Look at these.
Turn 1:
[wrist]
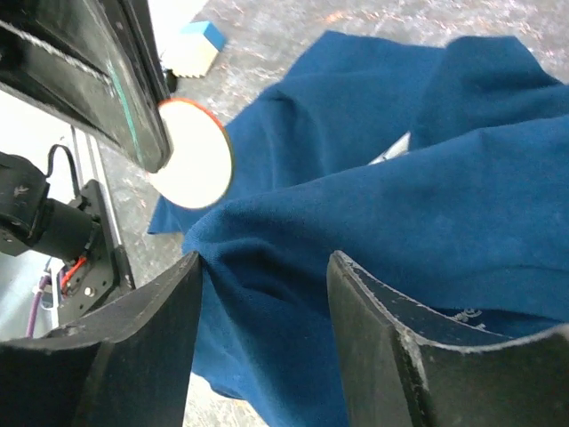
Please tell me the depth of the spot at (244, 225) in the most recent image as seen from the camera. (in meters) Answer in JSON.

{"value_m": 0.158}

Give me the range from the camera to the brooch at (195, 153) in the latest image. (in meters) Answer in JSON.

{"value_m": 0.145}

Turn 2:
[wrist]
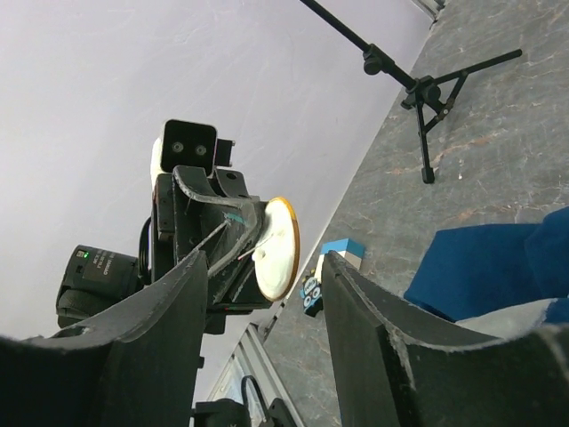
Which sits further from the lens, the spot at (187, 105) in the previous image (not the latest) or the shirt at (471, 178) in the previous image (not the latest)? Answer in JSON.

{"value": "shirt at (471, 178) in the previous image (not the latest)"}

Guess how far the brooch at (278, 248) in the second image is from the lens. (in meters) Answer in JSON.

{"value_m": 0.158}

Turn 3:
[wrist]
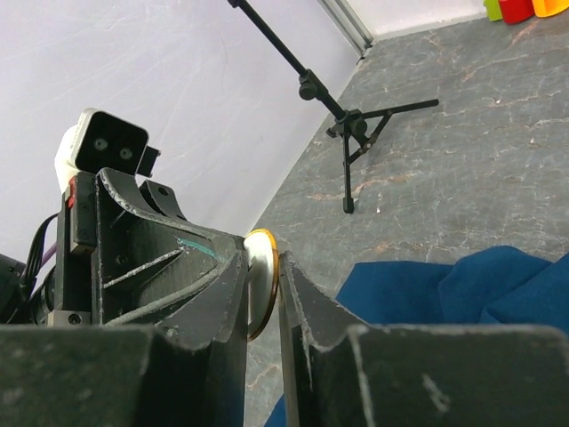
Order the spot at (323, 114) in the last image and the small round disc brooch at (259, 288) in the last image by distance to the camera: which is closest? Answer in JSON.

{"value": "small round disc brooch at (259, 288) in the last image"}

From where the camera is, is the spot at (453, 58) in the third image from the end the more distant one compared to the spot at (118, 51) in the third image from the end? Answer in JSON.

{"value": true}

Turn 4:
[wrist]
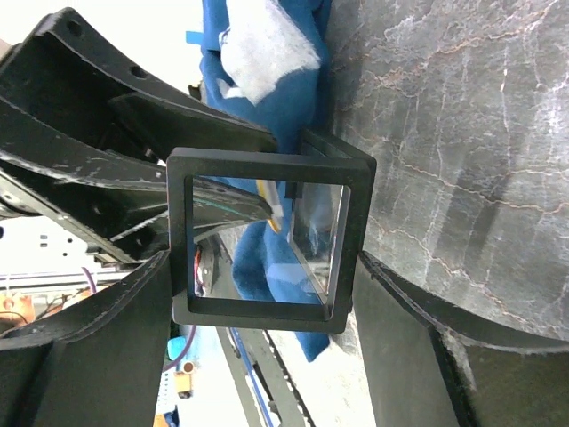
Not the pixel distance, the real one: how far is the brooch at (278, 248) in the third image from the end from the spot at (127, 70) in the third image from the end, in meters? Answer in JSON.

{"value_m": 0.567}

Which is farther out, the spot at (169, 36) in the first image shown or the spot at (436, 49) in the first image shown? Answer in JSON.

{"value": "spot at (169, 36) in the first image shown"}

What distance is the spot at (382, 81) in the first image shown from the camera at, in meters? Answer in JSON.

{"value_m": 0.294}

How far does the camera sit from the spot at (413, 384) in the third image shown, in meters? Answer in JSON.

{"value_m": 0.031}

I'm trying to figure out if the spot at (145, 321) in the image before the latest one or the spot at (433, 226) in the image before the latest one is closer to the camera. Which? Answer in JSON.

{"value": "spot at (145, 321) in the image before the latest one"}

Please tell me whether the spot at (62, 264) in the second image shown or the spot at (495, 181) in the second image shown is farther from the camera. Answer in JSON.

{"value": "spot at (62, 264) in the second image shown"}

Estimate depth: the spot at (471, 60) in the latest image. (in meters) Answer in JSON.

{"value_m": 0.145}

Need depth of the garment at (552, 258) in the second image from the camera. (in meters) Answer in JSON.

{"value_m": 0.301}

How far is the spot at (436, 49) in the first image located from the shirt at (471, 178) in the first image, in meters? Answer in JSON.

{"value_m": 0.162}

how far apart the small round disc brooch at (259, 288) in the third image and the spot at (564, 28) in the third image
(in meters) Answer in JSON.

{"value_m": 0.511}

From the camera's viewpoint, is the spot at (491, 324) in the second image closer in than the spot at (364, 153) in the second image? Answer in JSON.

{"value": true}

